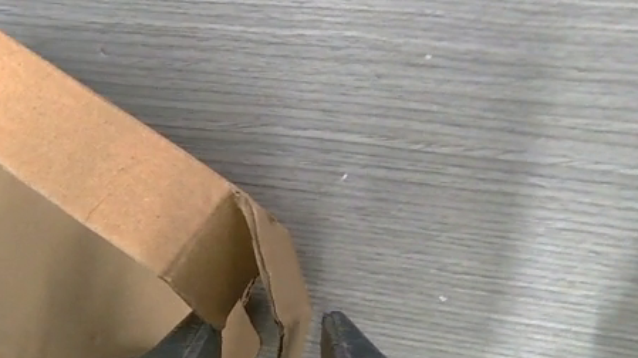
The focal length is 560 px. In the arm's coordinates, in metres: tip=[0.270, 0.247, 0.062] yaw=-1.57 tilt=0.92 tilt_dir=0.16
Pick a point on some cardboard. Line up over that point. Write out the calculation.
Cardboard: at (31, 230)
Spot straight below the gripper: (289, 313)
Error right in the image: about -0.101 m
Error up in the image: about 0.027 m
Image right, in the arm's axes = (cos(yaw), sin(yaw)) = (cos(-1.57), sin(-1.57)) = (0.001, -1.000)
Image up, in the arm's axes = (-sin(yaw), cos(yaw)) = (1.000, 0.001)
Move = error right * image right + error up * image up = -0.101 * (0.001, -1.000) + 0.027 * (1.000, 0.001) = (0.027, 0.101) m
New position = tip + move = (0.270, 0.247) + (0.027, 0.101) = (0.297, 0.348) m
Length of the move = sqrt(0.027^2 + 0.101^2) = 0.105 m
Lined up before the move (within 0.02 m)? 0.105 >= 0.02, so no
